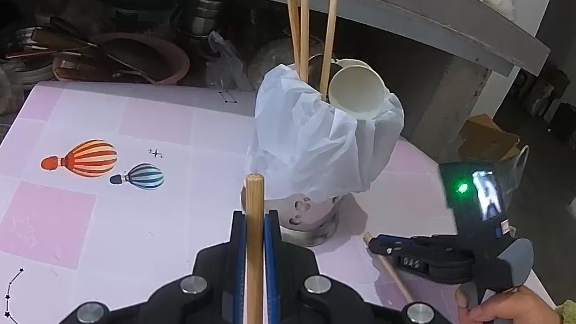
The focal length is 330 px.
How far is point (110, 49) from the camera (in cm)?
60.9
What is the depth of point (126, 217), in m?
0.32
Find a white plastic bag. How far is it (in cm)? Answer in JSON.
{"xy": [308, 148], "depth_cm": 25.5}
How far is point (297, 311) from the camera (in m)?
0.07
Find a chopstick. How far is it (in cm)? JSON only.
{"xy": [326, 63], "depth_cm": 29.2}
